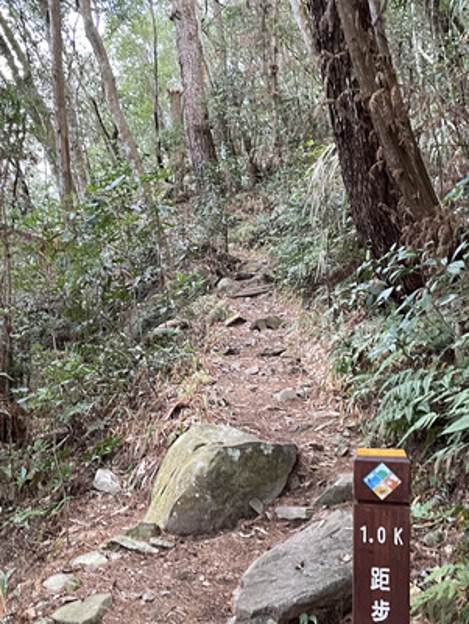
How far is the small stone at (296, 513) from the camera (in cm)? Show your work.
Endpoints: (274, 512), (313, 513)
Actual size ≈ 26.1 cm
Size in the image = √((313 − 274)² + (513 − 512)²) = 39 px
Focal length ≈ 610 px
Depth = focal length × actual size ÷ size in the image = 610 × 26.1 ÷ 39 = 408.2 cm
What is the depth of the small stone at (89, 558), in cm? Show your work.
Endpoints: (70, 563), (108, 559)
Actual size ≈ 26.0 cm
Size in the image = √((108 − 70)² + (563 − 559)²) = 38 px
Depth = focal length × actual size ÷ size in the image = 610 × 26.0 ÷ 38 = 417.4 cm
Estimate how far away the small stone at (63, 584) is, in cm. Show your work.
Endpoints: (42, 585), (79, 581)
Actual size ≈ 23.5 cm
Size in the image = √((79 − 42)² + (585 − 581)²) = 37 px
Depth = focal length × actual size ÷ size in the image = 610 × 23.5 ÷ 37 = 387.4 cm
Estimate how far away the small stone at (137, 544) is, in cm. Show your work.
Endpoints: (111, 537), (159, 552)
Actual size ≈ 33.9 cm
Size in the image = √((159 − 111)² + (552 − 537)²) = 50 px
Depth = focal length × actual size ÷ size in the image = 610 × 33.9 ÷ 50 = 413.6 cm
